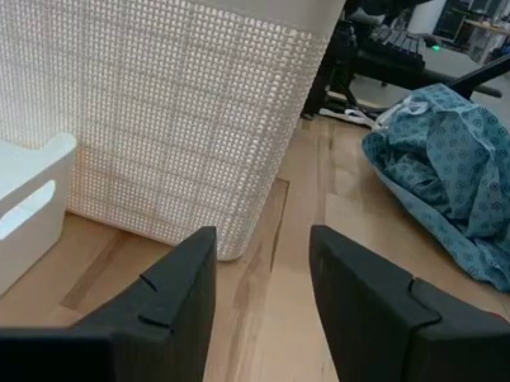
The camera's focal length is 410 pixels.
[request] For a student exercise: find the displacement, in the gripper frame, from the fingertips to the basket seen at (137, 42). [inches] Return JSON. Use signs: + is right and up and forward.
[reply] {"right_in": -2.7, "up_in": 1.7, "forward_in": 7.0}
